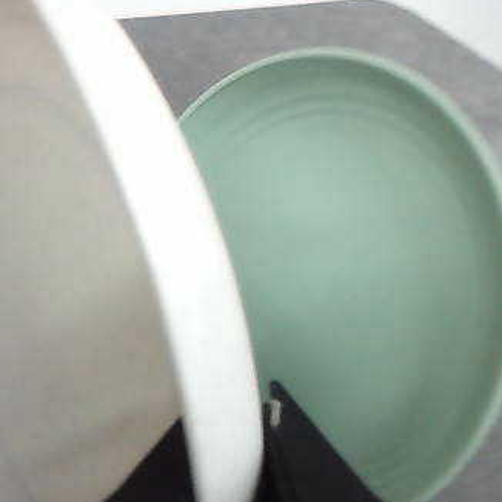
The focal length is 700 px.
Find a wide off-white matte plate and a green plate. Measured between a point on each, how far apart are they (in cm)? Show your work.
Wide off-white matte plate: at (34, 284), depth ≈ 18.0 cm
Green plate: at (361, 194), depth ≈ 30.6 cm
Offset across the image ≈ 11.0 cm
Depth offset = 30.6 − 18.0 = 12.6 cm
Straight-line distance = √(offset across the image² + depth offset²) = √(11.0² + 12.6²) = 16.7 cm
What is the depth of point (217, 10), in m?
0.762
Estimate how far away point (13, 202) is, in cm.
17.9
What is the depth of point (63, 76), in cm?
14.6
